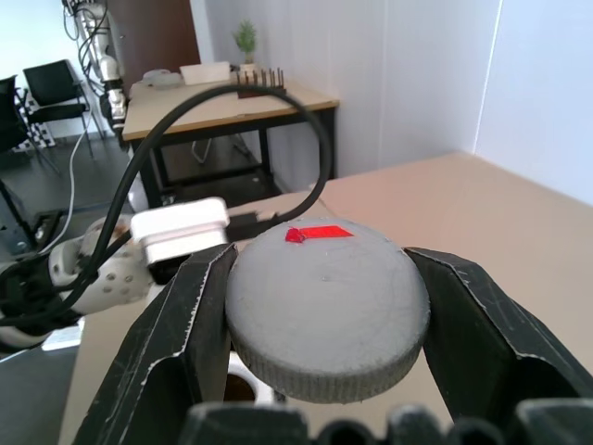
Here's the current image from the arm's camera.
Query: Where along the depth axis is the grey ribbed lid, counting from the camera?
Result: The picture puts the grey ribbed lid at a depth of 77 mm.
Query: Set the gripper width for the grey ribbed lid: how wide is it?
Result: Measured across, the grey ribbed lid comes to 45 mm.
